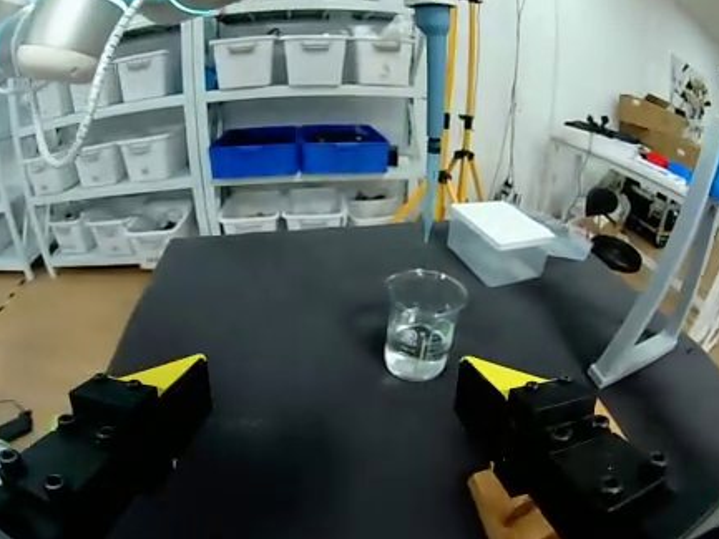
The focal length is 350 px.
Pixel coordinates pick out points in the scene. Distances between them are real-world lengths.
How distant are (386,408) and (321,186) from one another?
1912mm

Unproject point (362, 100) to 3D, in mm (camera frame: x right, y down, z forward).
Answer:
(31, -1035, 1976)

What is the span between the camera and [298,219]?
1672 millimetres

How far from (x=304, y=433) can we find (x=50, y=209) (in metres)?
2.421

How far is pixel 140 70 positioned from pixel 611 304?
1878 mm

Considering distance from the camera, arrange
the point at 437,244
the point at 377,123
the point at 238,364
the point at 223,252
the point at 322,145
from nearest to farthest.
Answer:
the point at 238,364 < the point at 223,252 < the point at 437,244 < the point at 322,145 < the point at 377,123

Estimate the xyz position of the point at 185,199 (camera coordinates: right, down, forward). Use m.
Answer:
(-0.978, -0.380, 1.770)

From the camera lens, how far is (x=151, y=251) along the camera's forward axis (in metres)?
1.542

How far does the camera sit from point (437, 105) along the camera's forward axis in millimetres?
193

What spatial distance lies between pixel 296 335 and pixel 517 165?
2.566m

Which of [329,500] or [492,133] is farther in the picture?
[492,133]

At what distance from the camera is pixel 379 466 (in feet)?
0.747

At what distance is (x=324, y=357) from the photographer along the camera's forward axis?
32.3 cm

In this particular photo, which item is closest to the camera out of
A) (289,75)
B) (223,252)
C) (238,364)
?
(238,364)

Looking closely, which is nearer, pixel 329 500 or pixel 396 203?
pixel 329 500

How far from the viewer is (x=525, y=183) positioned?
8.205 feet

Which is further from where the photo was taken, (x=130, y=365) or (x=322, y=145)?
(x=322, y=145)

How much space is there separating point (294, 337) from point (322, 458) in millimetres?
140

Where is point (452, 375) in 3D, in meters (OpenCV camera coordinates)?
(0.087, 0.099, 0.308)

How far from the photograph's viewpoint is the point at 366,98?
1.971 meters

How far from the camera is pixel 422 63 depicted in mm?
1769

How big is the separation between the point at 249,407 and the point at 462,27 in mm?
2400

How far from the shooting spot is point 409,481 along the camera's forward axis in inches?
8.53
